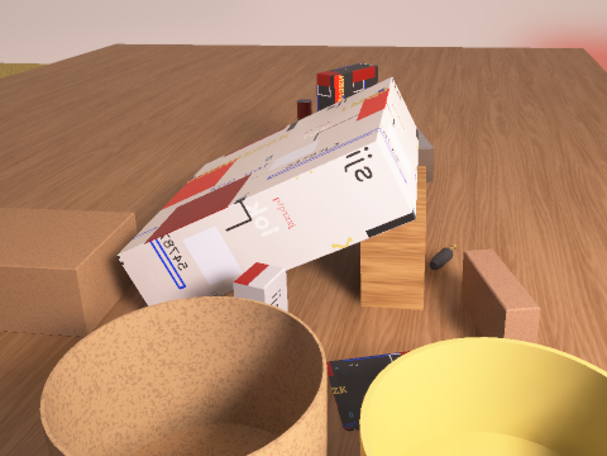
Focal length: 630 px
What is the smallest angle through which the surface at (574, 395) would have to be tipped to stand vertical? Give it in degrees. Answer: ~1°
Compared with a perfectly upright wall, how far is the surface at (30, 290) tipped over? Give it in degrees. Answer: ~0°
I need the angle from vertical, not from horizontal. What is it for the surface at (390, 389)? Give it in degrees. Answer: ~0°
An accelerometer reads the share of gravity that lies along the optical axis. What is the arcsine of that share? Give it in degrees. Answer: ~25°
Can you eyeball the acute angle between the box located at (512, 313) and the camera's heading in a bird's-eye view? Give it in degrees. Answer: ~4°
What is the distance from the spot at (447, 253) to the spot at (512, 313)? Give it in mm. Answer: ~122 millimetres
